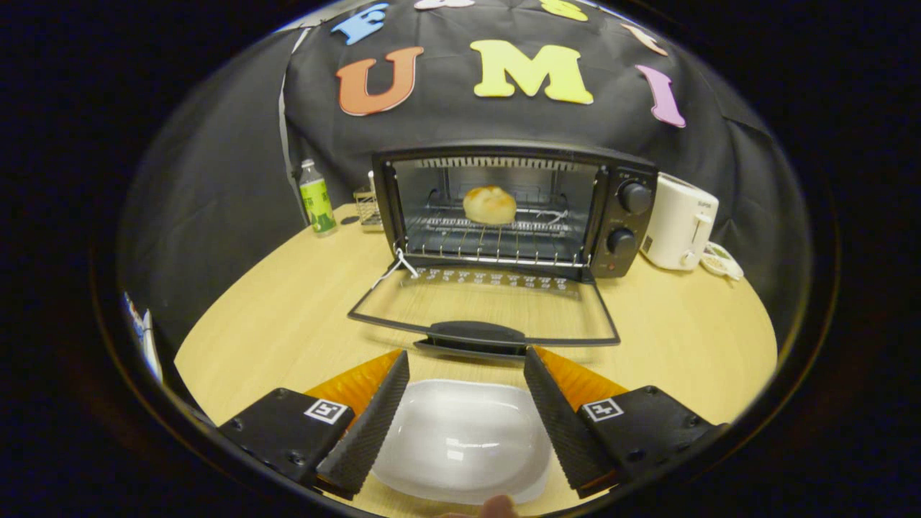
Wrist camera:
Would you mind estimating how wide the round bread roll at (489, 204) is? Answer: 68 millimetres
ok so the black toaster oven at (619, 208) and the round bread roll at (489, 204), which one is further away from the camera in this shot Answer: the round bread roll
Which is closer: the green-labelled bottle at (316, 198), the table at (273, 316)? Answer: the table
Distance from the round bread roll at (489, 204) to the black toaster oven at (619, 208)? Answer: 157 millimetres
